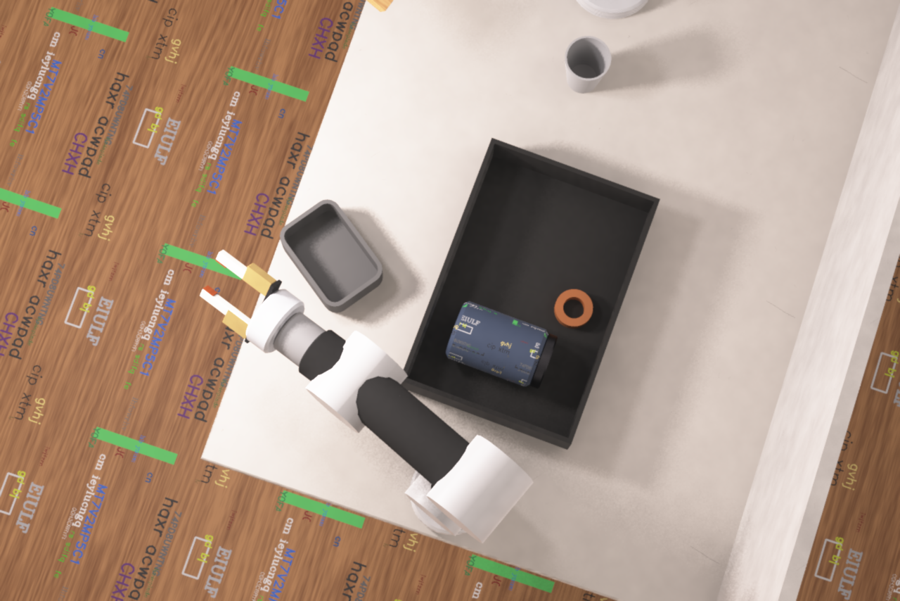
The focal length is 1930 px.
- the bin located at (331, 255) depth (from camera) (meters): 2.84
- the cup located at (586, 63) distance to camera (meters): 2.90
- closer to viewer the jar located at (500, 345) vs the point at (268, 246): jar located at (500, 345)
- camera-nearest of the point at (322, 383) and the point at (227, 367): point at (322, 383)
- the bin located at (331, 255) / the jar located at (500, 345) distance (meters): 0.30
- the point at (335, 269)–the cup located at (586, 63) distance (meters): 0.49
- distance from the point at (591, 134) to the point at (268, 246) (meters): 0.97
